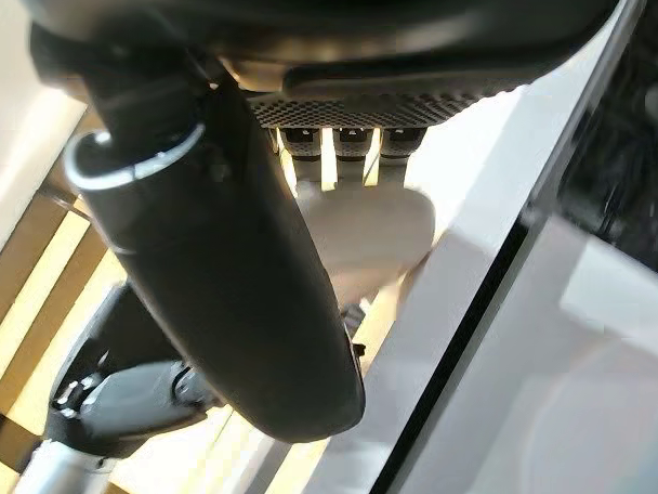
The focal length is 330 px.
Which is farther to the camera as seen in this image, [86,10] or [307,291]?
[307,291]

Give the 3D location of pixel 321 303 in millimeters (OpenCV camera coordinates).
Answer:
(-2, 12, 70)

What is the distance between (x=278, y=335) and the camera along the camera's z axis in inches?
2.64

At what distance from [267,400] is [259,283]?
34 mm

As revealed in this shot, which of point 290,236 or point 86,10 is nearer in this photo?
point 86,10

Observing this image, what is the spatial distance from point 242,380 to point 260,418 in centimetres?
1.5

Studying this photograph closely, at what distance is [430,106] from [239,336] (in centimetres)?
5.9

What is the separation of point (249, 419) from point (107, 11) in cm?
8.3

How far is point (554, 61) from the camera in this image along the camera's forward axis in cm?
5.1

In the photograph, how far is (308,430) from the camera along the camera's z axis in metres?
0.086

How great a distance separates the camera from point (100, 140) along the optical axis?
0.162 ft

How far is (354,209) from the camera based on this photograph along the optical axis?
0.139m

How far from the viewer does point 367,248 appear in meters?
0.144

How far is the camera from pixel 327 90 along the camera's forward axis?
5.6 cm

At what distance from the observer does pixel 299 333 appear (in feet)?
0.226

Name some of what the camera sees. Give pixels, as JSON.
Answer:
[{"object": "plate", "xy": [373, 233]}]

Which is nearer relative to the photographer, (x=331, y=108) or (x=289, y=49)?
(x=289, y=49)

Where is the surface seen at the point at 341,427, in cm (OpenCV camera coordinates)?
(0.3, 5.1, 9.0)
